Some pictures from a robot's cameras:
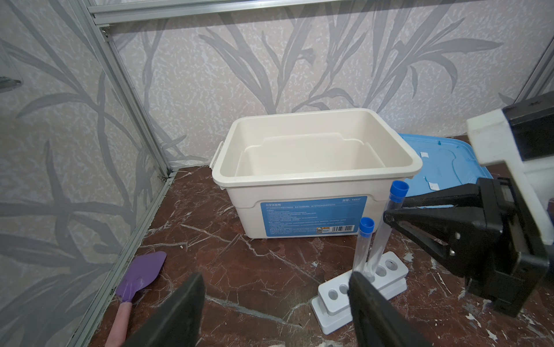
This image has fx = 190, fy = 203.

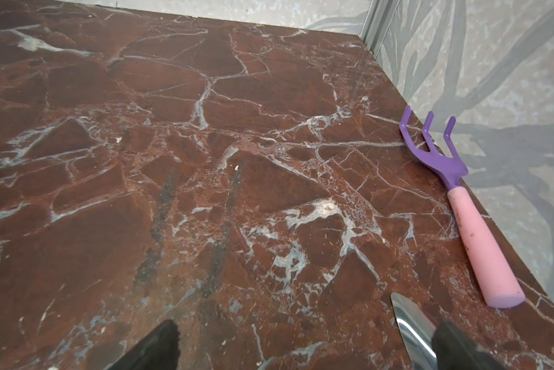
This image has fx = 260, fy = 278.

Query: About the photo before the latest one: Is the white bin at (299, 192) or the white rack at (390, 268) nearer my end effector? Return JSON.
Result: {"value": "white bin"}
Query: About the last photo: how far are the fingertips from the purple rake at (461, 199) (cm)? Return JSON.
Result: {"value_cm": 21.9}
